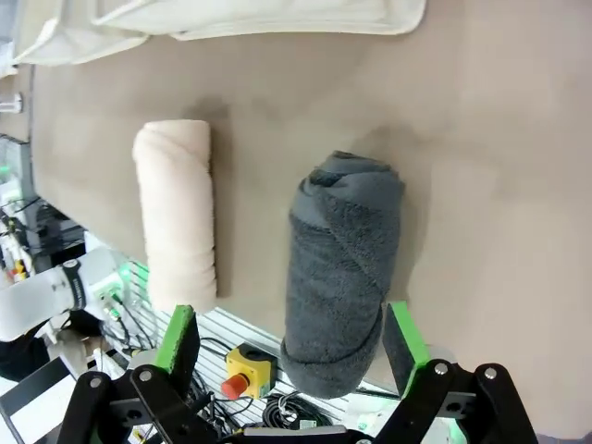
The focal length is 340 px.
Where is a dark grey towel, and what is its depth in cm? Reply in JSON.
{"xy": [344, 215], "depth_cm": 20.2}
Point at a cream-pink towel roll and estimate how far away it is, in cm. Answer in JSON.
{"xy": [171, 148], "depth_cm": 29.5}
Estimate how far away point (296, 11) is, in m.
0.21
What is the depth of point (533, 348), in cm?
22.1
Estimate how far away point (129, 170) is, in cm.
44.0
